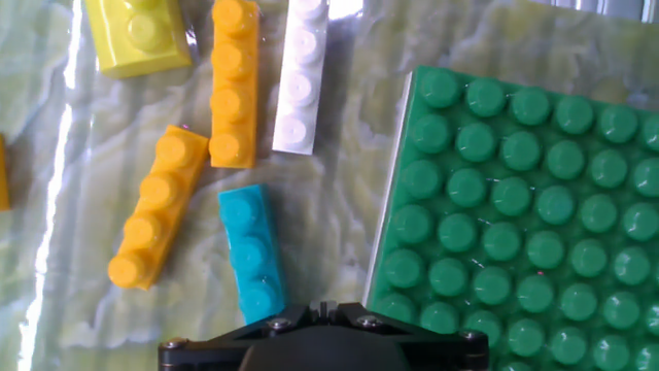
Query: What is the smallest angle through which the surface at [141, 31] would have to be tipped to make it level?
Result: Around 5°.
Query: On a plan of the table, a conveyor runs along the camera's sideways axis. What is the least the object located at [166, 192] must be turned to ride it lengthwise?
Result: Around 68°.
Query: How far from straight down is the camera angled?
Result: Around 3°.
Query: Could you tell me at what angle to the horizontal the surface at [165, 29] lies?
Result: Around 67°.
